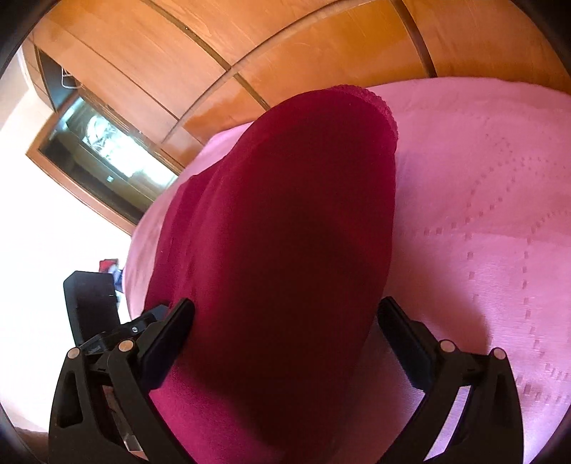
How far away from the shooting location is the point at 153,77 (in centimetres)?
45.5

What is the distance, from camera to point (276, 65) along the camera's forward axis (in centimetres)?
34.5

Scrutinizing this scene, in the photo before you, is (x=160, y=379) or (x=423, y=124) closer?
(x=160, y=379)

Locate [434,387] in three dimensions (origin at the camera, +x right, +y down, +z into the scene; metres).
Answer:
(0.044, 0.044, 0.041)

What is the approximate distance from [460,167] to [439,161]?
0.02 metres

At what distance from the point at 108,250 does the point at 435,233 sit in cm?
247.0

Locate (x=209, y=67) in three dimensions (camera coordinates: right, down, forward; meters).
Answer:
(-0.176, -0.407, 0.390)

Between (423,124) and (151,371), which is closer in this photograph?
(151,371)

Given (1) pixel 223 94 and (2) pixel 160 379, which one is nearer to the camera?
(2) pixel 160 379

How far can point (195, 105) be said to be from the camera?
0.54m

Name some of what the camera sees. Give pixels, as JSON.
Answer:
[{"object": "window", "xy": [104, 157]}, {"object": "garment", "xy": [286, 250]}, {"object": "pink bedspread", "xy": [482, 214]}]

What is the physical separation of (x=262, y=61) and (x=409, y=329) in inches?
19.23

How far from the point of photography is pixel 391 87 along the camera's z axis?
237 mm

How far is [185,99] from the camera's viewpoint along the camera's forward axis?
0.53m

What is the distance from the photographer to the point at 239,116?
537mm

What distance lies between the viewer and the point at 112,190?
257.7 cm

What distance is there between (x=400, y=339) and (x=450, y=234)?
7.3 centimetres

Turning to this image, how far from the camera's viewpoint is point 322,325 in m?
0.09
